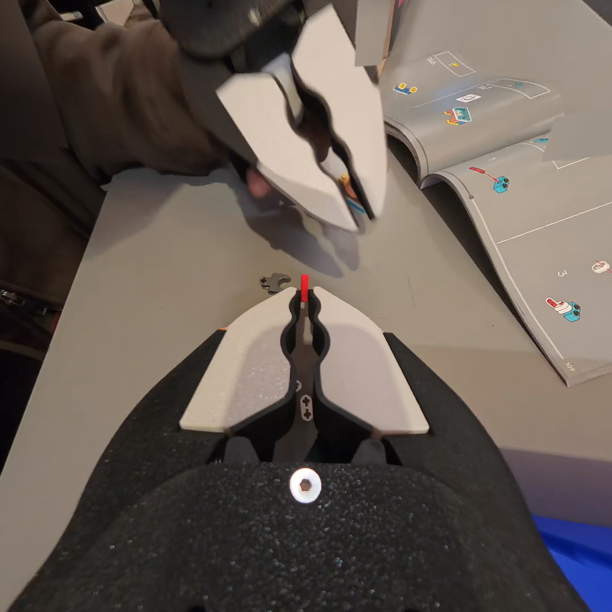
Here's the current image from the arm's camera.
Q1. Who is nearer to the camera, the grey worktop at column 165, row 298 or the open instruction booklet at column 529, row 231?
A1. The open instruction booklet.

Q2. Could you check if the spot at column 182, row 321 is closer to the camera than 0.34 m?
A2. yep

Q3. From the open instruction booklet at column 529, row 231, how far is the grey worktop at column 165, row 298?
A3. Around 278 mm, point to point.

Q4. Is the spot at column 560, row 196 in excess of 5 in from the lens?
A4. yep

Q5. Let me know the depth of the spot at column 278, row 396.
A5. 72 mm or so.

